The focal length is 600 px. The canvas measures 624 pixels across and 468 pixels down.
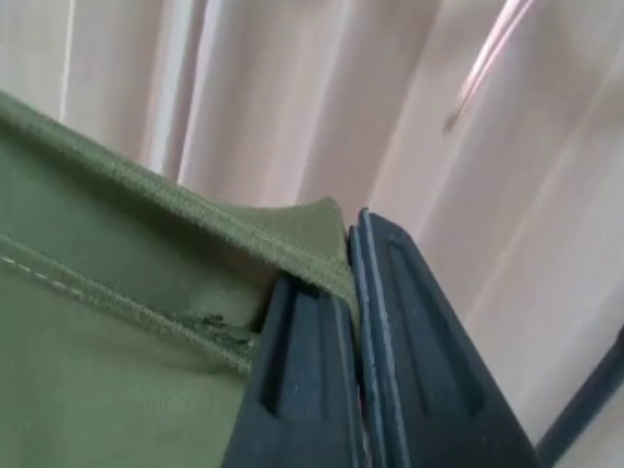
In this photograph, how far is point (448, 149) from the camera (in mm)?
713

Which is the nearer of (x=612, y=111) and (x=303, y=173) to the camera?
(x=612, y=111)

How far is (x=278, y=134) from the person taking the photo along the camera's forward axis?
80.2cm

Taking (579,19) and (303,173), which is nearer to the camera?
(579,19)

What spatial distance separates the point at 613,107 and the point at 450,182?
192 mm

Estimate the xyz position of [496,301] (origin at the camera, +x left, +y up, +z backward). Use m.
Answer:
(-0.238, -0.088, -0.768)

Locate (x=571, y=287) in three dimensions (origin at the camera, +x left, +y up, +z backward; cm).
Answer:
(-31.2, -6.5, -71.6)

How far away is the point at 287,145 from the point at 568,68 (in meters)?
0.351

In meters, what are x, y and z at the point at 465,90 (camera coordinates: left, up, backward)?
(-0.172, 0.159, -0.677)

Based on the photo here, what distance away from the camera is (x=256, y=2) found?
29.24 inches

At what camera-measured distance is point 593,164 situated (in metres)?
0.651

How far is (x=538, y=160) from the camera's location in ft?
2.213

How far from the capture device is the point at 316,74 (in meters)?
0.746

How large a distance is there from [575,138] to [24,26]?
2.534 feet

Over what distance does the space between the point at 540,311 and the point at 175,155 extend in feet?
1.803

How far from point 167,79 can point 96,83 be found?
136 millimetres

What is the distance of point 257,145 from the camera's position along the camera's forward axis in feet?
2.702

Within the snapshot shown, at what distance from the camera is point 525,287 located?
29.19 inches

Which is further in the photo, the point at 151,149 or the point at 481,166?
the point at 151,149

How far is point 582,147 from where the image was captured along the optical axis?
0.649 meters

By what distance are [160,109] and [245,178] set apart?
0.519 ft
